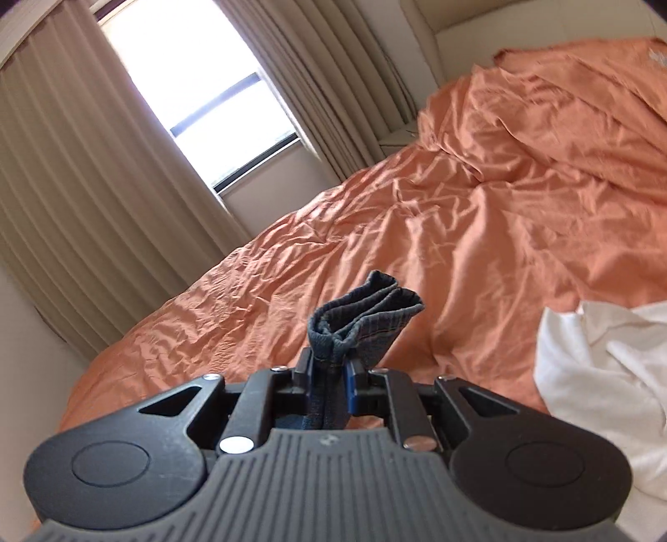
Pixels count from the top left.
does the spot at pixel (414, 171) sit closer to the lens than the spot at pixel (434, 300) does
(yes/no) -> No
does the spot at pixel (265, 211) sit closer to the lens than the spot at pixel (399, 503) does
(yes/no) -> No
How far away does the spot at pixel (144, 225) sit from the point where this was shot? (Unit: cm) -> 139.0 cm
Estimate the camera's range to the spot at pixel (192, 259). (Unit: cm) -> 153.8 cm
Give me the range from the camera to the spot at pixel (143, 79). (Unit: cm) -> 119.8 cm
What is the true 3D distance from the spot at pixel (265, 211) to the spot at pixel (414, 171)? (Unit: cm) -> 104.7 cm
